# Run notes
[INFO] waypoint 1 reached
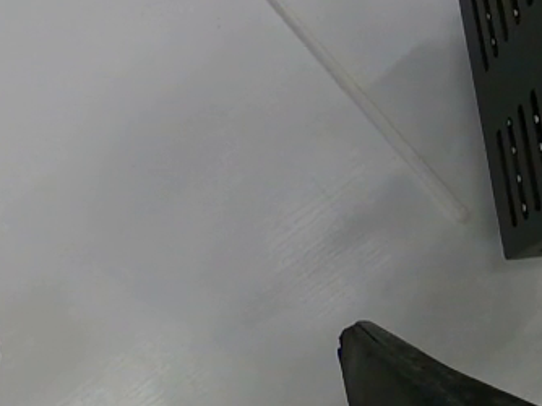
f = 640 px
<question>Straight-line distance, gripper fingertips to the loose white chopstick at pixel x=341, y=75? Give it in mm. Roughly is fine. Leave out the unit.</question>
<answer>283</answer>
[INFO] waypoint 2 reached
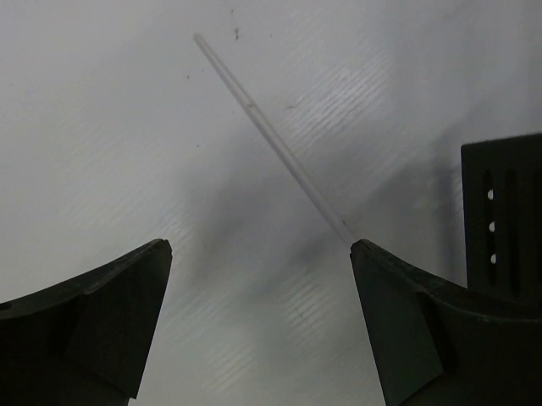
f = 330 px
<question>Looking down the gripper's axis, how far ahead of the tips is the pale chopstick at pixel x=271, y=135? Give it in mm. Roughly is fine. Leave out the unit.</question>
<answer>70</answer>
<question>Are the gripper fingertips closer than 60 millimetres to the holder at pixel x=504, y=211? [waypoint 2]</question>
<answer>nope</answer>
